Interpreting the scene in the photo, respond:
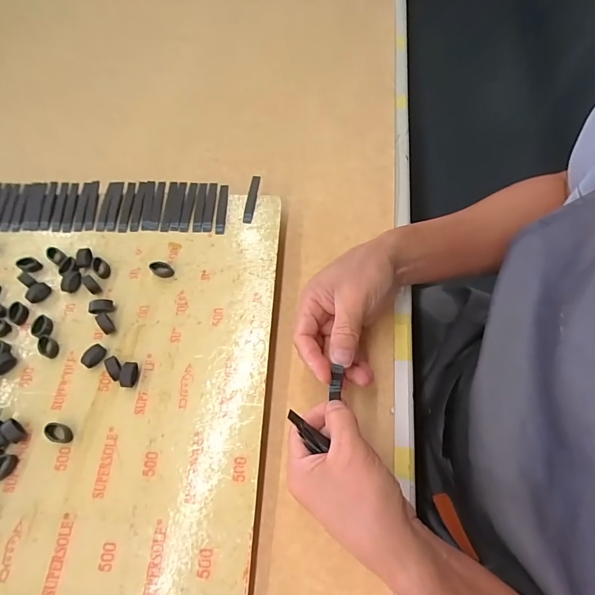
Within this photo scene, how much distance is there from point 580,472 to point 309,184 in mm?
364

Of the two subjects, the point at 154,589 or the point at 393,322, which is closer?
the point at 154,589

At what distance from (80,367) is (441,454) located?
0.372 meters

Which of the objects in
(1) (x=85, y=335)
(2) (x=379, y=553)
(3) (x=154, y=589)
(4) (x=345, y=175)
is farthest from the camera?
(4) (x=345, y=175)

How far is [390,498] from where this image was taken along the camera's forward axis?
0.228 metres

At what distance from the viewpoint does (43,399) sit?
326 millimetres

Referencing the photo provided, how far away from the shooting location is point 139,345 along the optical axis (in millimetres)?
346

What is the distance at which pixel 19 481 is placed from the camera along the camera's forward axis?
0.966 ft

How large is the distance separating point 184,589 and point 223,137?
474 millimetres

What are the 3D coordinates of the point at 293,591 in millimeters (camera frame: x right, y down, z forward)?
(-3, 221, 270)

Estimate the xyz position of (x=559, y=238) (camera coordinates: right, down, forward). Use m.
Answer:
(0.183, -0.040, 0.266)

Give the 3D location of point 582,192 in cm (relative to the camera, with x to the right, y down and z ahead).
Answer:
(20.8, -7.6, 28.0)

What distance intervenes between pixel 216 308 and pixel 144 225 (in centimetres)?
12.7

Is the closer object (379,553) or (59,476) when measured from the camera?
(379,553)

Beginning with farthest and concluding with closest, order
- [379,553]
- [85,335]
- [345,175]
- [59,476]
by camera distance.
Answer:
1. [345,175]
2. [85,335]
3. [59,476]
4. [379,553]

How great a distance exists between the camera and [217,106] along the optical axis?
1.716 feet

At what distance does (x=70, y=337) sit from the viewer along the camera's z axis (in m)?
0.353

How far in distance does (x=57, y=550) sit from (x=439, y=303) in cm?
47.4

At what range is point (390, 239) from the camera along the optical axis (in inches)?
13.00

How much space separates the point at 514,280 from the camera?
0.973 feet

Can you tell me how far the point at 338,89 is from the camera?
52.0 cm

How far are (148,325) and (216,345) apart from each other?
69mm

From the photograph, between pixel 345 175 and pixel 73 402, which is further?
pixel 345 175
